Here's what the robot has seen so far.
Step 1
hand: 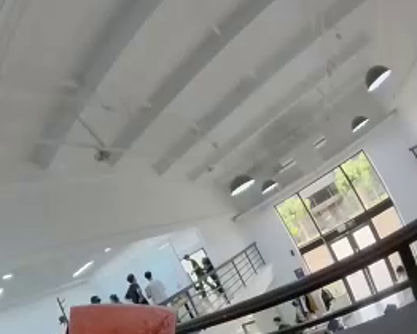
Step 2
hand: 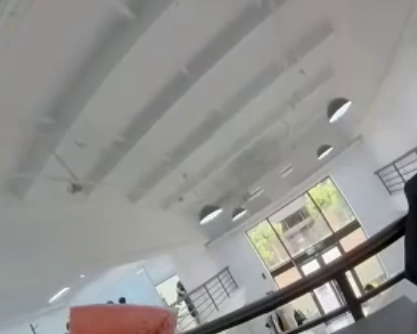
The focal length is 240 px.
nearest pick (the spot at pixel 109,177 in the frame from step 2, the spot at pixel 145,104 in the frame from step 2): spot at pixel 145,104 in the frame from step 2
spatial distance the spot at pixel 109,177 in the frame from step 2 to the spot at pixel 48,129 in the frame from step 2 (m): 1.97
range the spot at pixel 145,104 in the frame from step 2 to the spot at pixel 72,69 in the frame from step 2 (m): 1.51
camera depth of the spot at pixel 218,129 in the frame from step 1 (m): 5.91
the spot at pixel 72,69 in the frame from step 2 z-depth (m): 2.47
